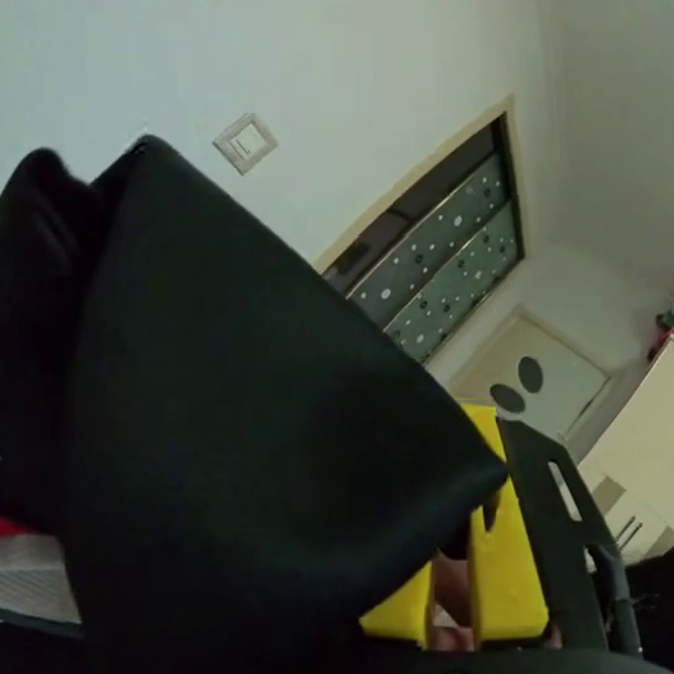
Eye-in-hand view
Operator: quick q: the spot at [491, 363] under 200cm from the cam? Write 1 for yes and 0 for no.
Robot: 0
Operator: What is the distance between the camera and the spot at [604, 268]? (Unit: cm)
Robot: I'd say 297.9cm.
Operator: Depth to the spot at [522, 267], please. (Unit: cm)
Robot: It's about 342.8cm away.
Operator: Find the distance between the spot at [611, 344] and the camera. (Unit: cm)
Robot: The camera is 271.1cm from the spot at [611, 344].
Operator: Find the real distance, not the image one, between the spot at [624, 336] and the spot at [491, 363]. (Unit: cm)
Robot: About 136.0cm apart.
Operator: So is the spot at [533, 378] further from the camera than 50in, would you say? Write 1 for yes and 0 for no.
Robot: 1
